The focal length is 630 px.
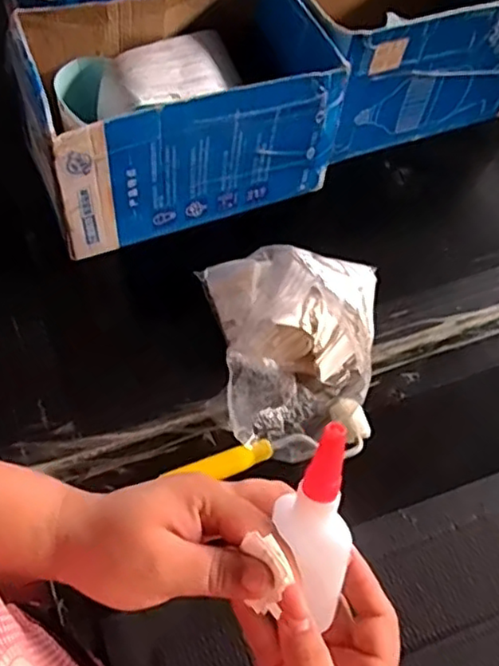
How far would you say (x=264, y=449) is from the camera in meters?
0.517

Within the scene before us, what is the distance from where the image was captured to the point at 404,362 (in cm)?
58.3

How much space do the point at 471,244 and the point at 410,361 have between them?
161mm

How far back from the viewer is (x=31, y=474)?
1.150 feet

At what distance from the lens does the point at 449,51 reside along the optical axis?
24.67 inches

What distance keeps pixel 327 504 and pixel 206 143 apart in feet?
1.157

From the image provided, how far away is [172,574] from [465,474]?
33.5 cm

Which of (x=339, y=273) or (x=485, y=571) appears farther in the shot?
(x=339, y=273)

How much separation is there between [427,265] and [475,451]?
0.617 ft

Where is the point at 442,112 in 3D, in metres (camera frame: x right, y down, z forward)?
(0.208, -0.239, 0.701)

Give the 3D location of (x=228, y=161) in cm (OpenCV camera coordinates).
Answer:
(-2.0, -15.9, 58.5)

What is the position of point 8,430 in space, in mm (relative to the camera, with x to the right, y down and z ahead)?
(-205, 83, 526)

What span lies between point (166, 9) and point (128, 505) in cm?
48.4

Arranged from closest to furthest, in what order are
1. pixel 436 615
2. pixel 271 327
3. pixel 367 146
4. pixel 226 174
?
1. pixel 436 615
2. pixel 271 327
3. pixel 226 174
4. pixel 367 146

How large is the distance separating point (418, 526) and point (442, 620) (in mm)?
68

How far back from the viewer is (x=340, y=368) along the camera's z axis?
0.563 metres

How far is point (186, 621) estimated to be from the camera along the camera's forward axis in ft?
1.488

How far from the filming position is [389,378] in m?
0.573

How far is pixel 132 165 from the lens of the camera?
0.540 metres

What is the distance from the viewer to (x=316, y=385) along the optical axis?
0.561 meters

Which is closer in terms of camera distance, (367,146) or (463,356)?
(463,356)

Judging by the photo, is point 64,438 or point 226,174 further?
point 226,174

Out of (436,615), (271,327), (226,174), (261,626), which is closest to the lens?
(261,626)
